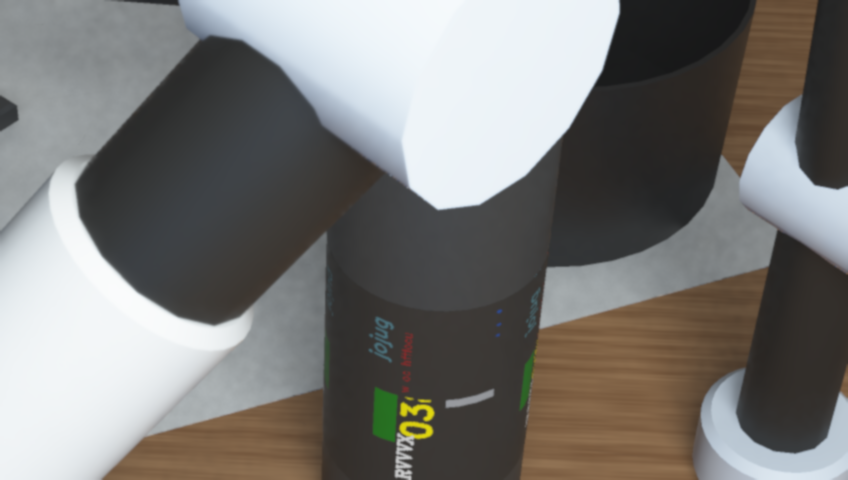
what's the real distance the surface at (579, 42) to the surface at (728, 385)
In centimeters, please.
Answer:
Roughly 57.1 centimetres
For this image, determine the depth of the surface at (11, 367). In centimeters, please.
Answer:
Roughly 38.8 centimetres
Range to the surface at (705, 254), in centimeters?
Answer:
Roughly 102.9 centimetres
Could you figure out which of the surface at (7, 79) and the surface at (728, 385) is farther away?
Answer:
The surface at (7, 79)
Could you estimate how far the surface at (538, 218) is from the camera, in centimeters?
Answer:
Roughly 76.5 centimetres
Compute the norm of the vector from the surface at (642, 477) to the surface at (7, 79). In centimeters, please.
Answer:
Roughly 41.9 centimetres
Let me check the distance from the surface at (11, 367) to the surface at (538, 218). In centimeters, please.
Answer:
Roughly 39.7 centimetres
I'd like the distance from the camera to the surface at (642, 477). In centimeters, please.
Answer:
Roughly 92.1 centimetres
